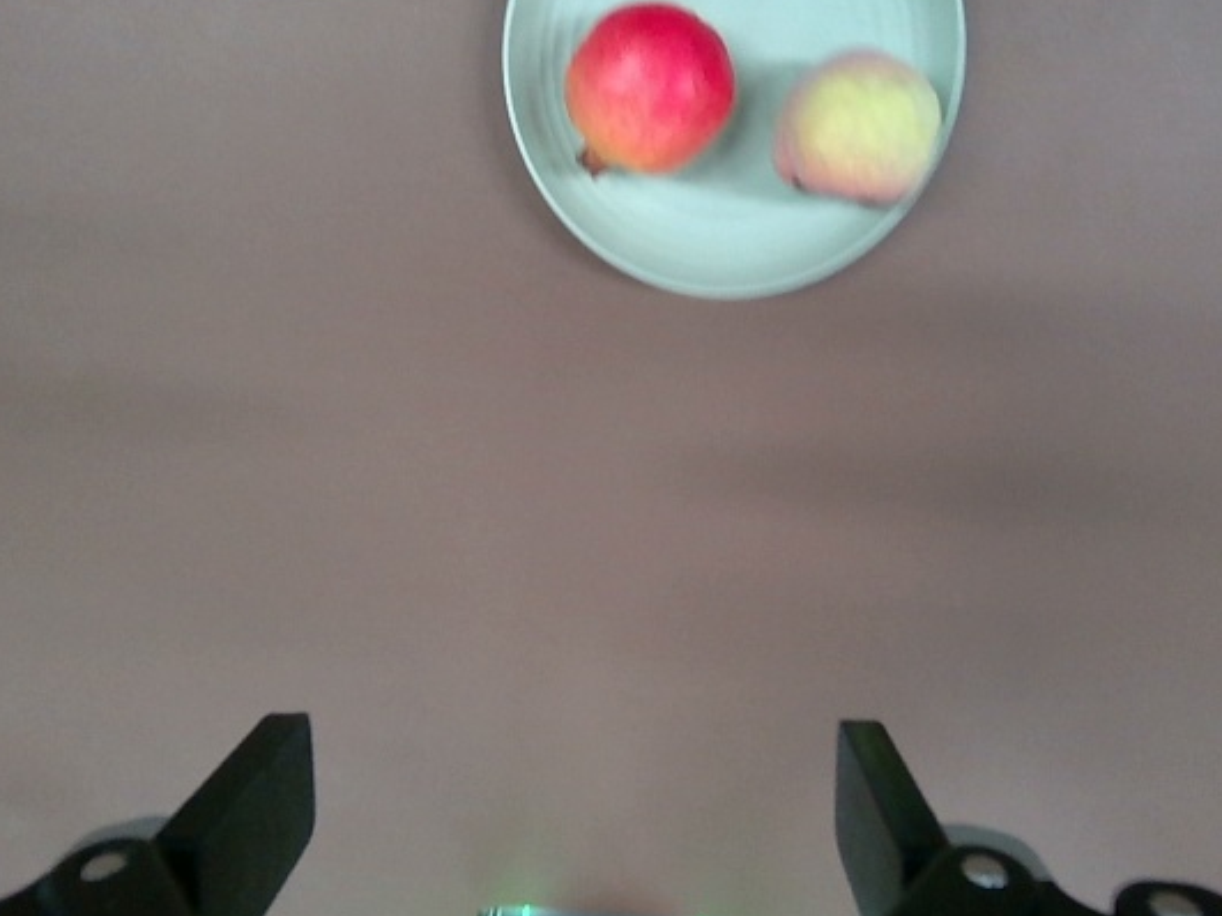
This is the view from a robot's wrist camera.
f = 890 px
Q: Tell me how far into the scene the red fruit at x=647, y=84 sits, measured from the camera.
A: 39.0 centimetres
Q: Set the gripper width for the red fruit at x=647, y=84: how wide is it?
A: 7.6 centimetres
